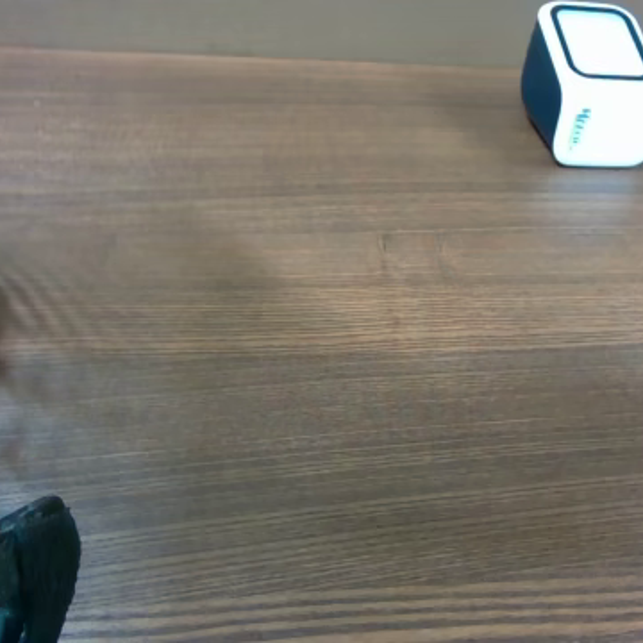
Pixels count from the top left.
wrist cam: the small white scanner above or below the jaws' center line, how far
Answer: Up 4.0 centimeters.
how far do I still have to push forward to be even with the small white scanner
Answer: 39.3 centimeters.
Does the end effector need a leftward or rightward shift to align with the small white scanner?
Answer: Right.
